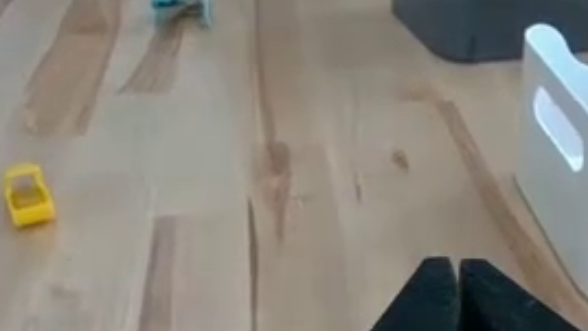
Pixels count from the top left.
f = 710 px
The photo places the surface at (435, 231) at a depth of 34 cm.
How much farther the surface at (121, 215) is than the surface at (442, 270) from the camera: 25 cm.
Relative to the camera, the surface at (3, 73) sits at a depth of 48 cm.
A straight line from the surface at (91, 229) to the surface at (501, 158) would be 22 cm long.
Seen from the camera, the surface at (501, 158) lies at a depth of 39 cm.
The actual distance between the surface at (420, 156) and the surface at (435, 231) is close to 7 cm.
